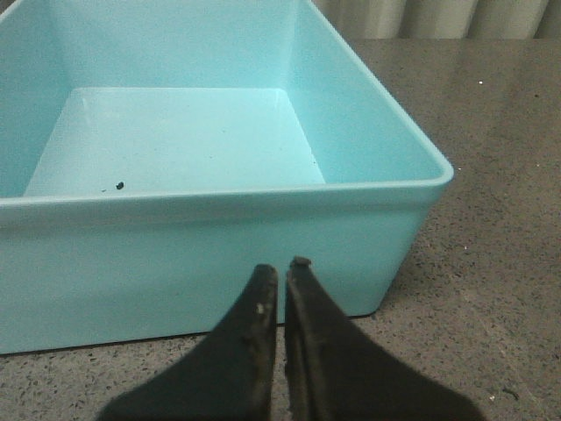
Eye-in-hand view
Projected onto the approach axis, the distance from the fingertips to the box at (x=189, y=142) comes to 26.7 cm.
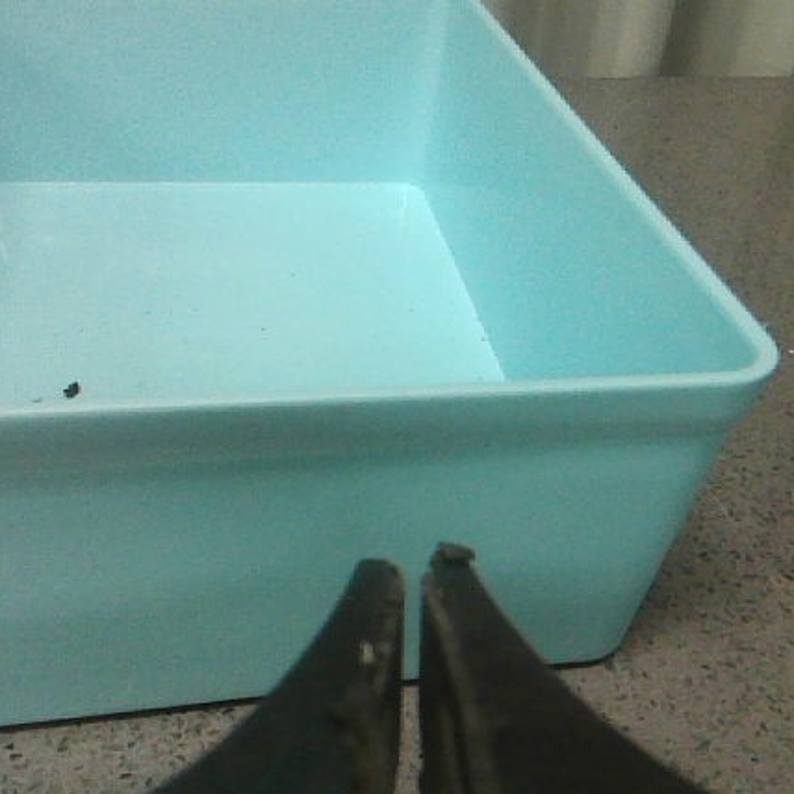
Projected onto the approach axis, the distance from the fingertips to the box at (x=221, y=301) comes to 26.4 cm.
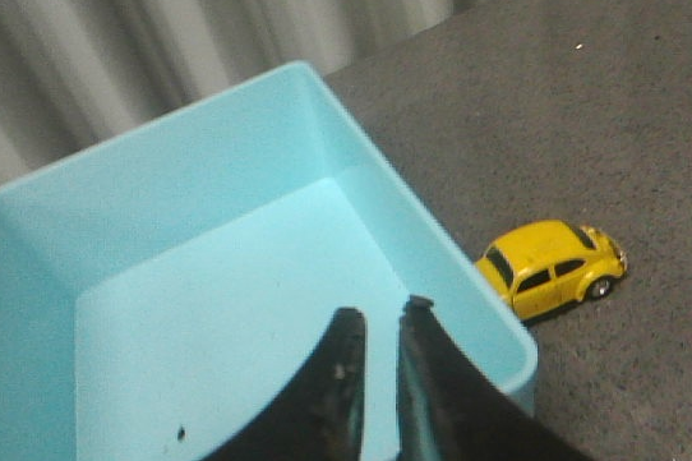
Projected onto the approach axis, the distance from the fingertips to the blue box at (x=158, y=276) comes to 32.5 cm.
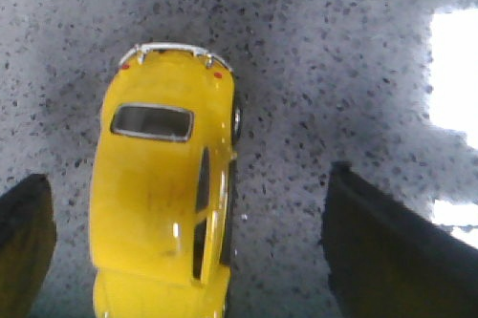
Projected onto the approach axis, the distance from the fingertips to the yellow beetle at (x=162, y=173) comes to 1.6 cm.
